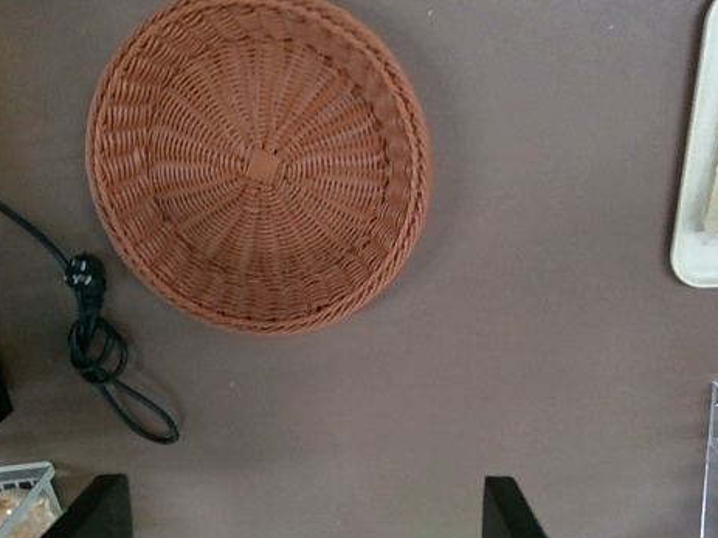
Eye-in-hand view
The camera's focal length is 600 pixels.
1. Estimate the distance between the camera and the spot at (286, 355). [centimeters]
I'd estimate 62.2 centimeters.
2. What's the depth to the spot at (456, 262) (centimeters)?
It's 58.1 centimeters away.
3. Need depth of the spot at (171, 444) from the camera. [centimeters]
It's roughly 66.6 centimeters from the lens.
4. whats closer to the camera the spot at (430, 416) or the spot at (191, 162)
The spot at (191, 162) is in front.
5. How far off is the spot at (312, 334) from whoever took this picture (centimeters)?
About 61.3 centimeters.
